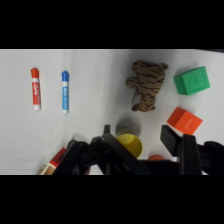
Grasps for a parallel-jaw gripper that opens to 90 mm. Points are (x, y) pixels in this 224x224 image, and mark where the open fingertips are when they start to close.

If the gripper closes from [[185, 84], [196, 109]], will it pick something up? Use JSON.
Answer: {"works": false, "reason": "finger_hits_object"}

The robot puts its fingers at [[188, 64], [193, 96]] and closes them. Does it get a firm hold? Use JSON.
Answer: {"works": true}

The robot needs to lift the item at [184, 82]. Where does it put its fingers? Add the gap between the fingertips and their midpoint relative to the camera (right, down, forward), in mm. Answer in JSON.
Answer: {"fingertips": [[186, 96], [190, 66]], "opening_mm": 83, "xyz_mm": [213, -89, 339]}

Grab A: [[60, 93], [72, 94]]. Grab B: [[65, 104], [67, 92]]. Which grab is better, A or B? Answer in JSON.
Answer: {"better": "A", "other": "too_narrow"}

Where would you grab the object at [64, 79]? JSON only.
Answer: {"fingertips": [[60, 92], [72, 92]]}

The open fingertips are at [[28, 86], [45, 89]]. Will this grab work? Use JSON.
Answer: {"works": true}

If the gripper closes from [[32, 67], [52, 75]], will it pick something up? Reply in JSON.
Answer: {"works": false, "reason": "slips"}

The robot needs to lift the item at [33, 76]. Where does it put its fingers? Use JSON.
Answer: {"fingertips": [[30, 89], [43, 89]]}

